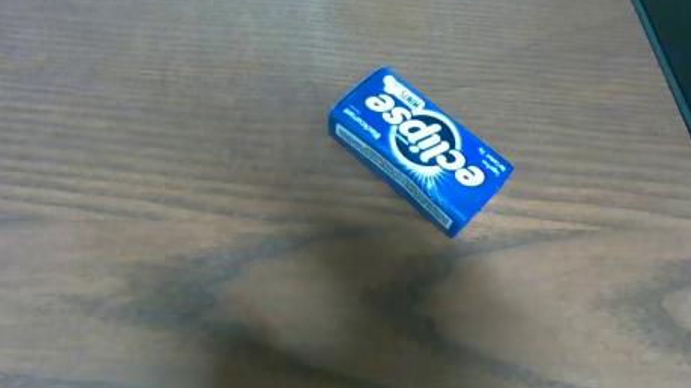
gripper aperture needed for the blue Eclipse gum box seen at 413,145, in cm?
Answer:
3.9
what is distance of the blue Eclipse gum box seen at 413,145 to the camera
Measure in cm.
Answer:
20.9
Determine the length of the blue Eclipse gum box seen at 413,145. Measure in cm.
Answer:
7.7
